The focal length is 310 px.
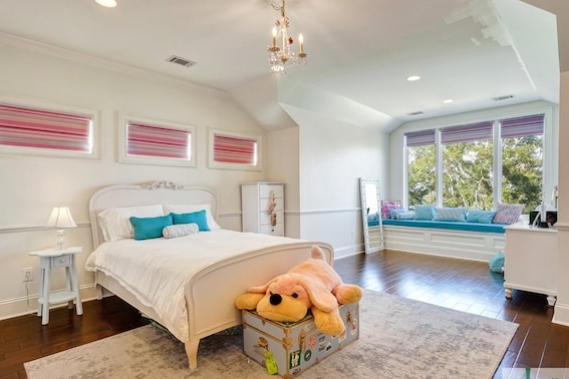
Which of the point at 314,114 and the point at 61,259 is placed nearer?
the point at 61,259

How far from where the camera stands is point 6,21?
289 cm

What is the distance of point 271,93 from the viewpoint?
456 centimetres

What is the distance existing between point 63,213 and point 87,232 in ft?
1.92

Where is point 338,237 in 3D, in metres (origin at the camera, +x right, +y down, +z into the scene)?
(1.00, 0.88, 5.73)

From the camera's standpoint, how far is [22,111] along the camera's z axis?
3.24m

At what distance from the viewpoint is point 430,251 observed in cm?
583

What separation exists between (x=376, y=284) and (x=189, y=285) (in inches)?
109

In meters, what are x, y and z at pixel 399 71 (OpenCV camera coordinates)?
(1.52, -1.55, 4.15)

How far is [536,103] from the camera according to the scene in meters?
5.51

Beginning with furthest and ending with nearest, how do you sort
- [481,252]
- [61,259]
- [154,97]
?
[481,252] → [154,97] → [61,259]

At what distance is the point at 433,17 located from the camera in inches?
112

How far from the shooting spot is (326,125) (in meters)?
5.58

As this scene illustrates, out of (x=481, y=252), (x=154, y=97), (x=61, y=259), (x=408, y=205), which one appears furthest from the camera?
(x=408, y=205)

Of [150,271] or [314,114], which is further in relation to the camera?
[314,114]

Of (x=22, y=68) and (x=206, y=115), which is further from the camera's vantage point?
(x=206, y=115)

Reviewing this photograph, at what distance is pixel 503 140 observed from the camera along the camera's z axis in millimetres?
5963

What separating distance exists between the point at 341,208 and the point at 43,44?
4781 millimetres

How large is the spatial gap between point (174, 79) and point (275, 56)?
2554mm

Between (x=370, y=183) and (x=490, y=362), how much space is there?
4.62 meters

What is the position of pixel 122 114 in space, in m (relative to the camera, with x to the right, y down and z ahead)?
(-2.02, -0.93, 3.91)

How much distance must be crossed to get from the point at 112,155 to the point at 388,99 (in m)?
4.36

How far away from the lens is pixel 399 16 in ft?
9.29
